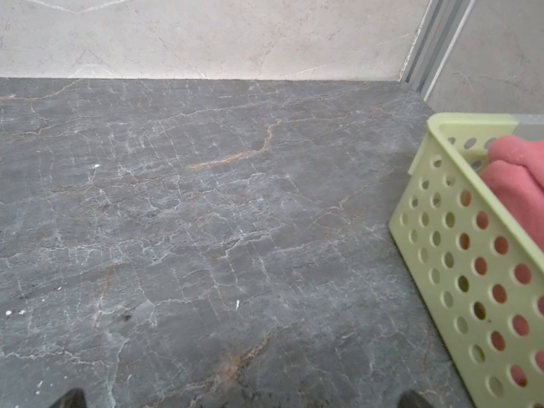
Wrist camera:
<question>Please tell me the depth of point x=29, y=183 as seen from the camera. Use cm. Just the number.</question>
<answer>24.0</answer>
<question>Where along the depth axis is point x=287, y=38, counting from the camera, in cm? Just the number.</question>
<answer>42.3</answer>
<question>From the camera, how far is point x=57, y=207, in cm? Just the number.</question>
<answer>22.7</answer>
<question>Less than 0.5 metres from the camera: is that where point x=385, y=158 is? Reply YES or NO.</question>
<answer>YES.</answer>
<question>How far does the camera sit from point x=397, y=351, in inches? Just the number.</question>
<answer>7.4</answer>
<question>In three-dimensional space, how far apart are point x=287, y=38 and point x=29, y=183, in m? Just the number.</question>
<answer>0.338</answer>
